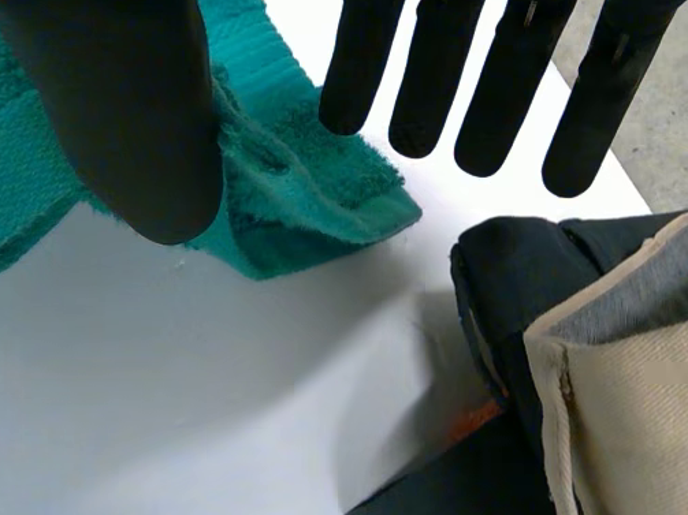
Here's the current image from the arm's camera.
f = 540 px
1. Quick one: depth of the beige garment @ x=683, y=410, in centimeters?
8.6cm.
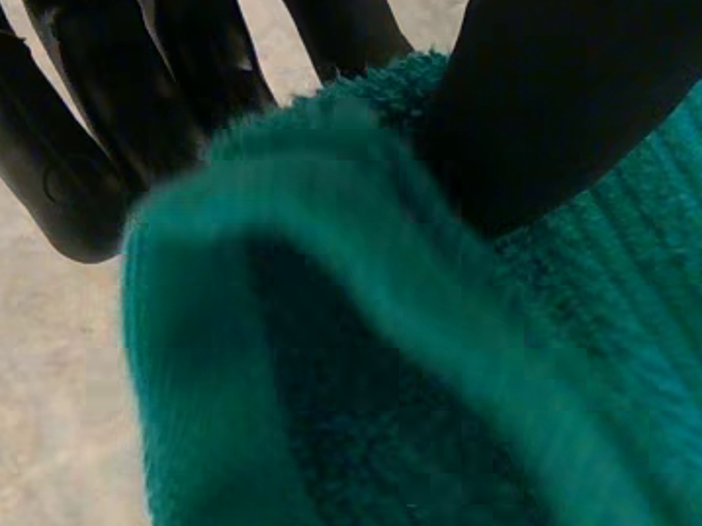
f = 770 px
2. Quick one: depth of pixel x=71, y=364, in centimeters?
61.5cm.
